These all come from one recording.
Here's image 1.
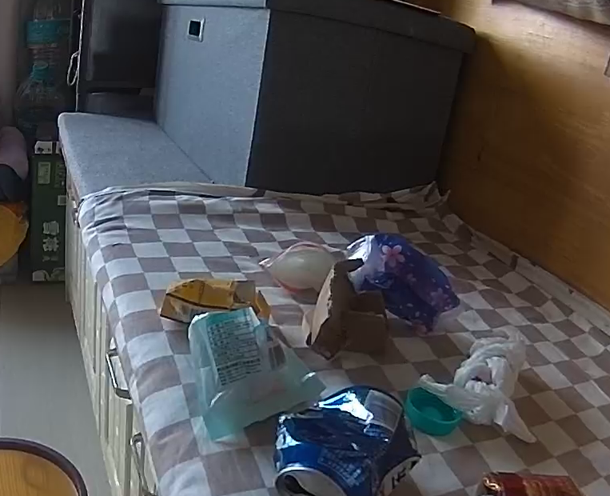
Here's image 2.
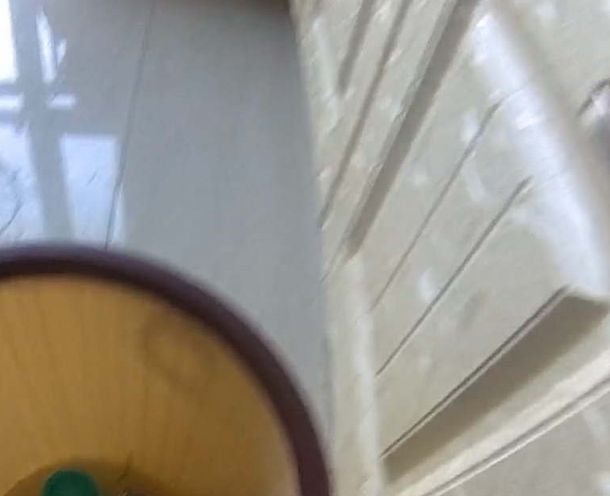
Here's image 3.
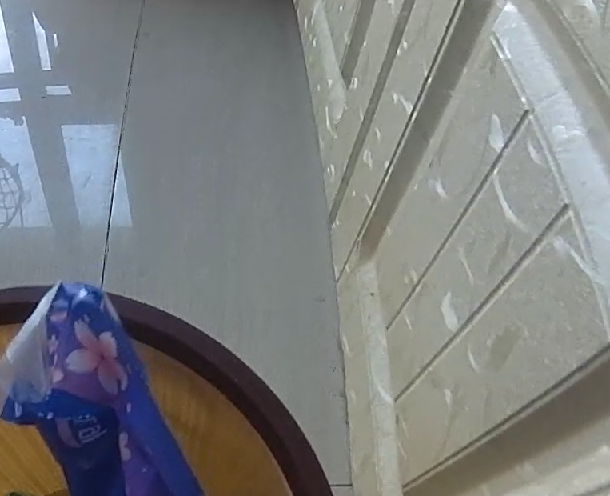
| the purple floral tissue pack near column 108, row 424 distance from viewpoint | 15.4 cm. |
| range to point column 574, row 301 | 18.4 cm. |
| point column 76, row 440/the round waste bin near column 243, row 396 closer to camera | Point column 76, row 440. |
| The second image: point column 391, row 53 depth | 40.2 cm. |
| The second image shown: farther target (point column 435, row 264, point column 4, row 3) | Point column 4, row 3. |
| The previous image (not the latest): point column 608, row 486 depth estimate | 15.4 cm. |
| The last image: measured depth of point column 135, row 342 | 24.7 cm. |
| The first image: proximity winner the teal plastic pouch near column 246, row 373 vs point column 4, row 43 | The teal plastic pouch near column 246, row 373. |
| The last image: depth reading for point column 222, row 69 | 74.8 cm. |
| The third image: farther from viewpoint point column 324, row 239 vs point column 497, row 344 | Point column 324, row 239. |
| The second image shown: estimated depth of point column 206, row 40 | 84.8 cm. |
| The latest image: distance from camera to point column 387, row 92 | 39.0 cm. |
